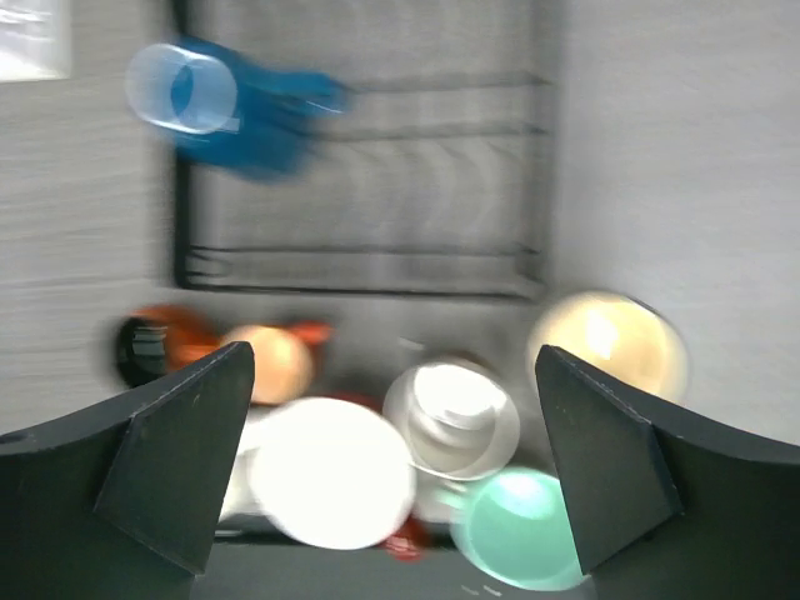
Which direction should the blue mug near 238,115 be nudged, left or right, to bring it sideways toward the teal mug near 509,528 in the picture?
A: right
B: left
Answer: A
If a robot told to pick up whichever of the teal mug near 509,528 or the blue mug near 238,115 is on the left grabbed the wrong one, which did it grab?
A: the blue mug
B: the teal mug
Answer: B
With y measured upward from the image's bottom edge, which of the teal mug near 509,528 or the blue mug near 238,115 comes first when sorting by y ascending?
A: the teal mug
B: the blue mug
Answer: A
